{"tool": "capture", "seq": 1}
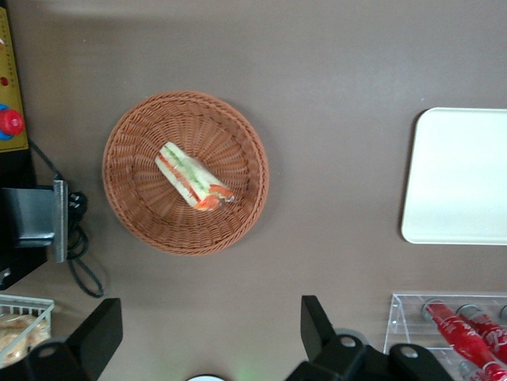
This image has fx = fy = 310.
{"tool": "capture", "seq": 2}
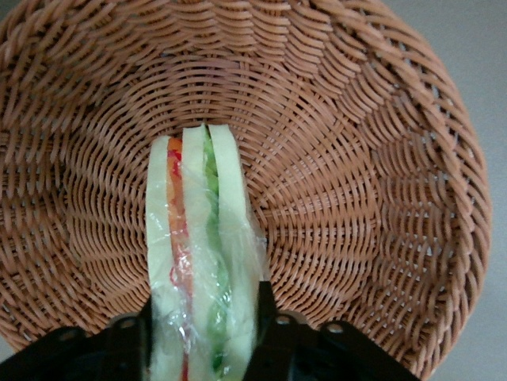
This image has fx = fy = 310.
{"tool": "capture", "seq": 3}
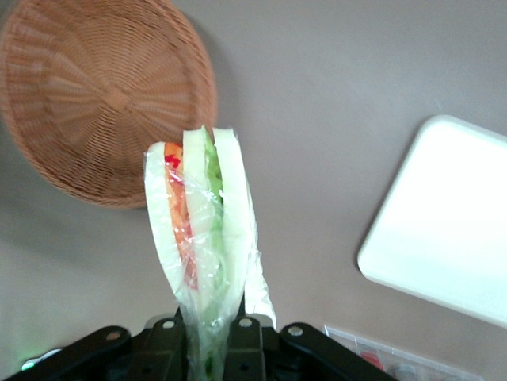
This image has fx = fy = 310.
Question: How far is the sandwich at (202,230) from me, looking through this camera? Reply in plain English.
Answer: From where the picture was taken, the sandwich at (202,230) is about 14.1 cm away.

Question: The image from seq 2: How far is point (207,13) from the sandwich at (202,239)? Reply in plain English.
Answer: Between point (207,13) and the sandwich at (202,239), the distance is 11.1 cm.

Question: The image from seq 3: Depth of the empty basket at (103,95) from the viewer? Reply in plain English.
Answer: Relative to the camera, the empty basket at (103,95) sits at a depth of 43.3 cm.

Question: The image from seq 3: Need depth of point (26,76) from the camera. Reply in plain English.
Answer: Point (26,76) has a depth from the camera of 41.4 cm.

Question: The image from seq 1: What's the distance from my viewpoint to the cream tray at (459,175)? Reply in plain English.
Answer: In camera coordinates, the cream tray at (459,175) has a depth of 59.1 cm.

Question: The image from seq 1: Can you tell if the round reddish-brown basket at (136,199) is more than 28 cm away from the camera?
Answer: yes

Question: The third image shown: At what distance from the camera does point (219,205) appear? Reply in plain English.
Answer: The picture puts point (219,205) at a depth of 14.9 cm.

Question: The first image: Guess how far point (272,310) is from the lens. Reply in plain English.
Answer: The camera sees point (272,310) at a depth of 66.9 cm.

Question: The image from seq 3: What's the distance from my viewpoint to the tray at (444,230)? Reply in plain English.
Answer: The camera sees the tray at (444,230) at a depth of 47.5 cm.

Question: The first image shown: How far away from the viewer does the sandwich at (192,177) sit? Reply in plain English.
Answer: Measured from the camera, the sandwich at (192,177) is 49.0 cm away.

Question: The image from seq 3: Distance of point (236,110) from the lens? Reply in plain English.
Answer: Point (236,110) lies at roughly 44.3 cm from the camera.

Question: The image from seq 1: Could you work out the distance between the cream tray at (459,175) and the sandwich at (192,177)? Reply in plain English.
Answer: The actual distance between the cream tray at (459,175) and the sandwich at (192,177) is close to 50.6 cm.

